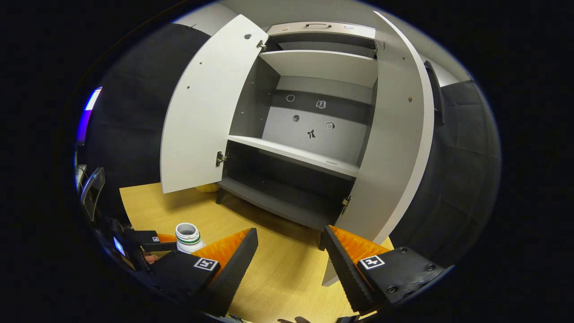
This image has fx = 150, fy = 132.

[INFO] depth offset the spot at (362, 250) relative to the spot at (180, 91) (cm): -16.7
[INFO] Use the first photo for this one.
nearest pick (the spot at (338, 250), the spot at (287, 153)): spot at (338, 250)
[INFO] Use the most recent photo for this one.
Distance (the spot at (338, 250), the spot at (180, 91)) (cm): 47.2
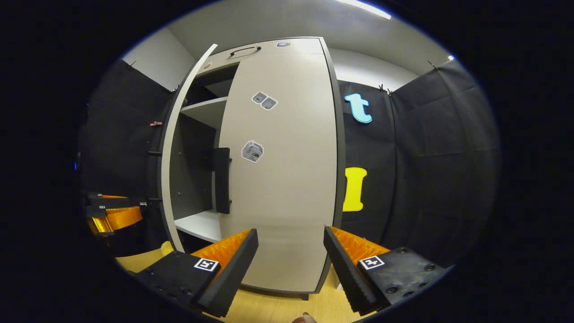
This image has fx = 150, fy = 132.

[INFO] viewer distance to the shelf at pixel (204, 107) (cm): 37.5
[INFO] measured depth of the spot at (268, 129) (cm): 26.4
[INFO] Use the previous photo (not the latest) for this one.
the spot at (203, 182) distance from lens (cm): 45.4
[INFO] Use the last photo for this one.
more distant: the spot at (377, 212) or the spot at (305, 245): spot at (377, 212)
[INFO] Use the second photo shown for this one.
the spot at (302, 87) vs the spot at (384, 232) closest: spot at (302, 87)
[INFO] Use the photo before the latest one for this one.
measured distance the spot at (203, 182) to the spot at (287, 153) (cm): 32.7
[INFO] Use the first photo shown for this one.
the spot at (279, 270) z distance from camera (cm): 32.3
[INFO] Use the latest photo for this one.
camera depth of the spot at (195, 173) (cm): 47.5
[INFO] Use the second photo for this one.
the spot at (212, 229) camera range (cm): 36.3
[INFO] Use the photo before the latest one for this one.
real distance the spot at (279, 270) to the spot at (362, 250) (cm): 38.8
